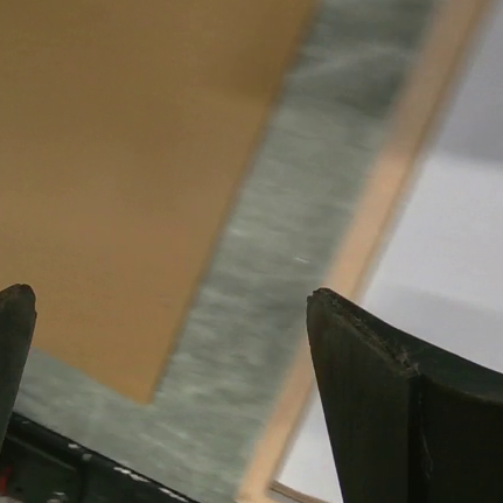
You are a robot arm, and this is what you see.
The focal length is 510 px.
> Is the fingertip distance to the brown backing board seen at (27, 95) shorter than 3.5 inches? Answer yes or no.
No.
